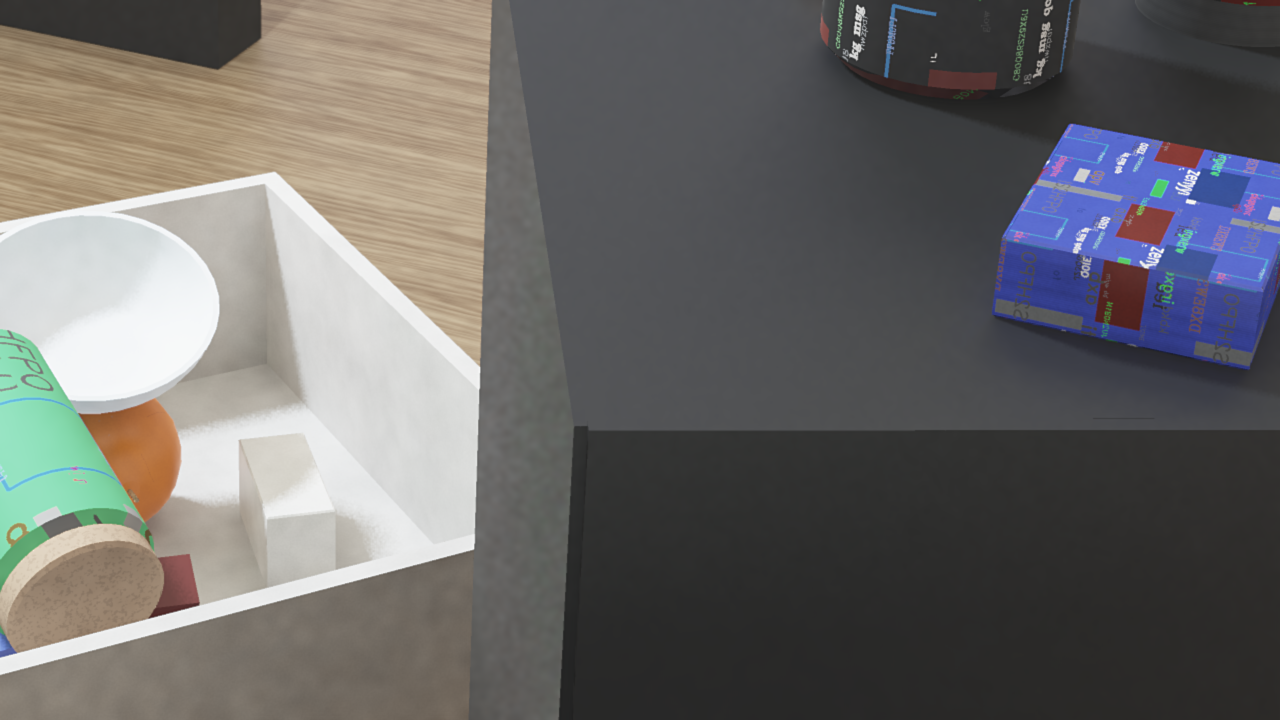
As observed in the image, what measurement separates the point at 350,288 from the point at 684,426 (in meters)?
0.80

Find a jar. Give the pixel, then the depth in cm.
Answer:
(62,517), 117.0 cm

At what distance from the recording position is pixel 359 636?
3.980 feet

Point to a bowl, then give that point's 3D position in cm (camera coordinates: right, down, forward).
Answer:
(107, 304), at (-28.0, -2.9, 143.4)

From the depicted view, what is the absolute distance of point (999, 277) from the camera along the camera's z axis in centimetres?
74.1

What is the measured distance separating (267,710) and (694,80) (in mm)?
446

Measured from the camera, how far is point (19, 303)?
1415 mm

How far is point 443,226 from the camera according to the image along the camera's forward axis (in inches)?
151.25

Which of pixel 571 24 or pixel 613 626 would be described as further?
pixel 571 24

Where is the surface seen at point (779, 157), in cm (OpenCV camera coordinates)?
(4.3, -6.2, 83.2)

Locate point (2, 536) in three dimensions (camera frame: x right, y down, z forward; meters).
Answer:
(-0.274, 0.076, 1.171)

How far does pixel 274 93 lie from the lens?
4.21 meters

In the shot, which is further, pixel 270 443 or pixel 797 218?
pixel 270 443

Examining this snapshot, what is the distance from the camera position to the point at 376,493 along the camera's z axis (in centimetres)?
148.3

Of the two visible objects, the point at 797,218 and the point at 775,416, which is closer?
the point at 775,416

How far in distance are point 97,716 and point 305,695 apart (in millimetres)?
98

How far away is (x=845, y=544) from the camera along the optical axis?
2.310ft

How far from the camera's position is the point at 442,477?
4.636ft

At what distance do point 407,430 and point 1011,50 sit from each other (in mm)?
636
